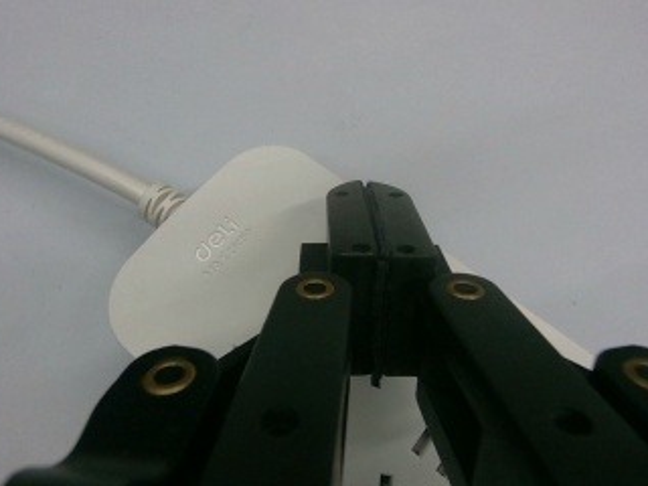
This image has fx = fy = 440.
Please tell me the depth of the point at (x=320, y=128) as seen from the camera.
16.6 centimetres
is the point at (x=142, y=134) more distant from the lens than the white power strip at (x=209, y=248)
Yes
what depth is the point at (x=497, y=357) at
6.1 centimetres
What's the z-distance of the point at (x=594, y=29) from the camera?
18.1 centimetres
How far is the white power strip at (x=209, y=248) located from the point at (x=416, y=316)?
5.8 centimetres
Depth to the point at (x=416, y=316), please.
8.4 centimetres
